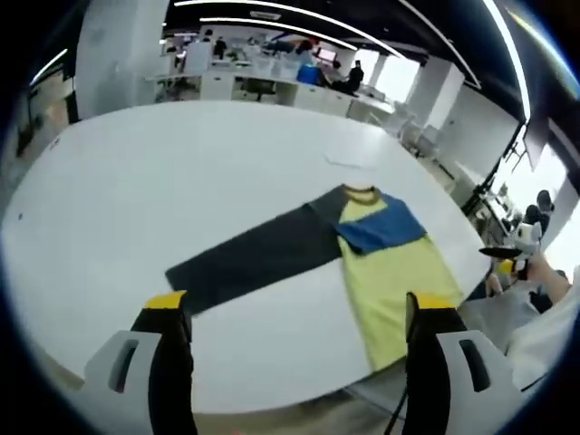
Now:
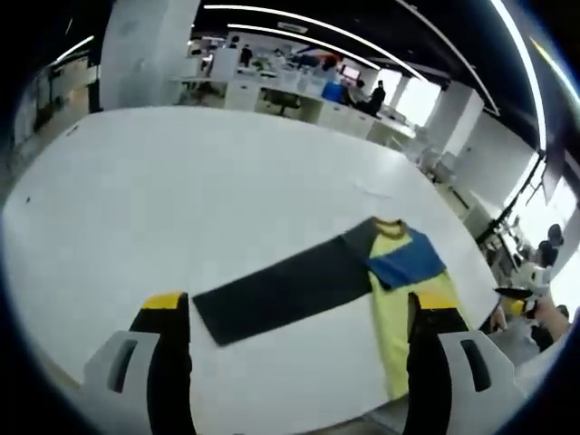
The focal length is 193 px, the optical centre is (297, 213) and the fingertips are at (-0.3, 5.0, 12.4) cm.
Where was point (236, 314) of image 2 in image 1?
[206, 283]
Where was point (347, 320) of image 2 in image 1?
[319, 284]
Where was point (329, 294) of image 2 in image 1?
[297, 259]
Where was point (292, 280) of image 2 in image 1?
[260, 247]
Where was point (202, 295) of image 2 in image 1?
[174, 268]
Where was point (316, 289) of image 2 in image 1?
[284, 254]
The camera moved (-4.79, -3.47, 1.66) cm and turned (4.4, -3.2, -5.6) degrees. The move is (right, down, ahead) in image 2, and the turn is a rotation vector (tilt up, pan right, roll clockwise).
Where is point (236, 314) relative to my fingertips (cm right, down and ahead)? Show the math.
In image 1: (206, 283)
Lens distortion: too large to triangulate
Estimated depth ≈ 24.6 cm
Right of the camera ≈ -9.0 cm
Down from the camera ≈ 15.1 cm
From the fingertips = (right, down, depth) - fingertips = (-9.0, 15.1, 24.6) - (-0.3, 5.0, 12.4) = (-8.7, 10.1, 12.2) cm
Between the fingers? no
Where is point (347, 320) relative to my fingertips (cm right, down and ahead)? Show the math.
In image 1: (319, 284)
Lens distortion: too large to triangulate
Estimated depth ≈ 28.7 cm
Right of the camera ≈ 8.6 cm
Down from the camera ≈ 18.5 cm
From the fingertips = (right, down, depth) - fingertips = (8.6, 18.5, 28.7) - (-0.3, 5.0, 12.4) = (8.9, 13.5, 16.3) cm
Between the fingers? no
